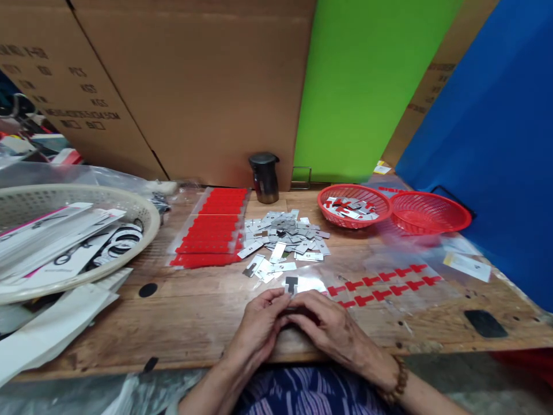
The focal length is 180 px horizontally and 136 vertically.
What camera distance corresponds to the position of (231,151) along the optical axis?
0.53 m

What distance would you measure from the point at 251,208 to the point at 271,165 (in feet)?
0.61

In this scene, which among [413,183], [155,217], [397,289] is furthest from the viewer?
[413,183]

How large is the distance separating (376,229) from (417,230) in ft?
0.29

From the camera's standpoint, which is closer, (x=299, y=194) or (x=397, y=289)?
(x=397, y=289)

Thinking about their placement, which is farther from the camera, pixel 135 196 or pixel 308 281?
pixel 135 196

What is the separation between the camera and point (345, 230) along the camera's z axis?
0.47 meters

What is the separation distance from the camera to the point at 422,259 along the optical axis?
0.41 m

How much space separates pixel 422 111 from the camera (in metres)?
0.57

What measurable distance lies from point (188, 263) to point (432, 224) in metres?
0.64

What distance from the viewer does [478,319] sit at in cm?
30.7

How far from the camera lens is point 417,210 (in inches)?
20.22

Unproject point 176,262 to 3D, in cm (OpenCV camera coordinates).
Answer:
(-22.9, 16.7, 42.2)

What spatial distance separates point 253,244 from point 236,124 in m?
0.41

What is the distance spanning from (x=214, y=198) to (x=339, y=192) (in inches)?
15.80

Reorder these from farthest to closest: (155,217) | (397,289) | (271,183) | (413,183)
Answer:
(413,183) > (271,183) > (155,217) > (397,289)

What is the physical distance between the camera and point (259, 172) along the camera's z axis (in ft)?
1.57

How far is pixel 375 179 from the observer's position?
695 millimetres

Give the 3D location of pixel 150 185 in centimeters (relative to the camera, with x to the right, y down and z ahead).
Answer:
(-42.1, -9.8, 62.0)

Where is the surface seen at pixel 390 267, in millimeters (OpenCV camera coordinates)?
(251, 175, 388)

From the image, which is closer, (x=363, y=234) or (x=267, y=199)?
(x=363, y=234)

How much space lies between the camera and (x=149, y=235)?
1.289ft

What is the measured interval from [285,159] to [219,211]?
0.911ft
